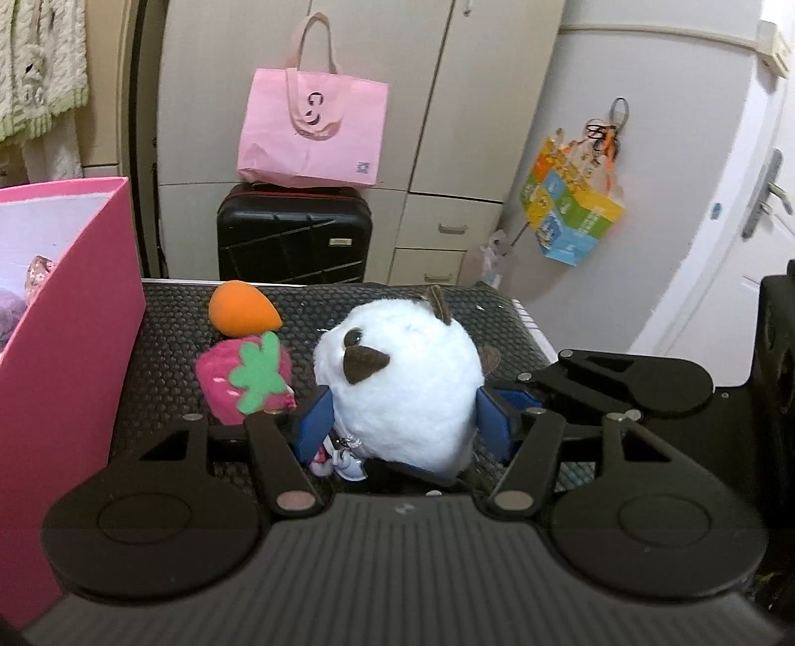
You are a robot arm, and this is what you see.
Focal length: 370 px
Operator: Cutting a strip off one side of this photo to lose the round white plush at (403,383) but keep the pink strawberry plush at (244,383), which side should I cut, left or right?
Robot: right
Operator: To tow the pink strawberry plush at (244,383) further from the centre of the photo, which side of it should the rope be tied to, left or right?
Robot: left
